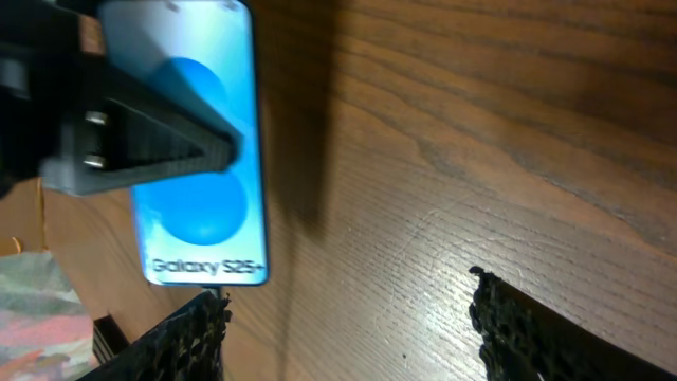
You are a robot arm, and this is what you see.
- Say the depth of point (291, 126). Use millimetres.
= 236
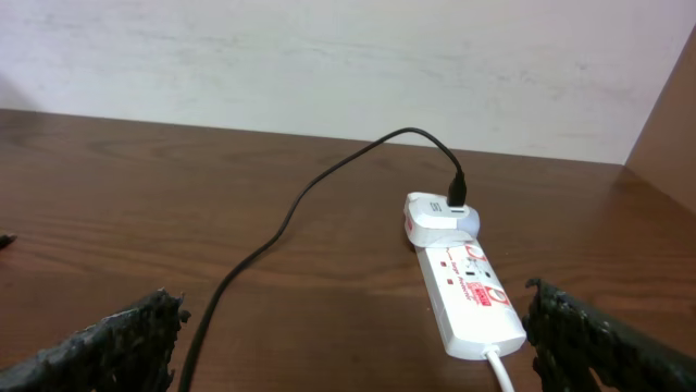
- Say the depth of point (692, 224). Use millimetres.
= 491
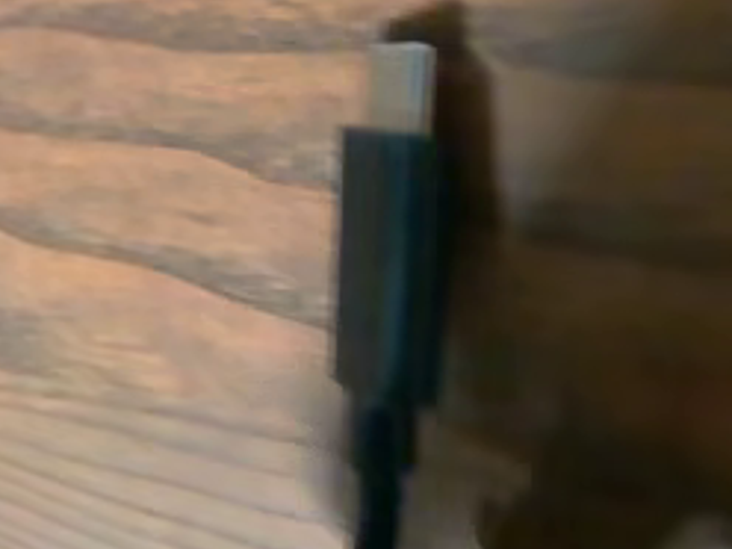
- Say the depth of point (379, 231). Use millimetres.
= 82
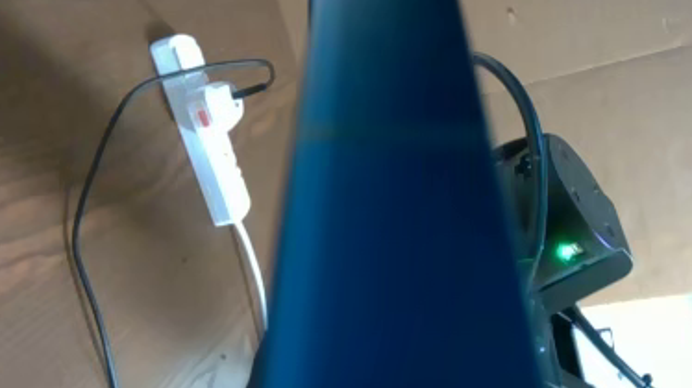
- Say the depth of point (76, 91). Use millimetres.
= 497
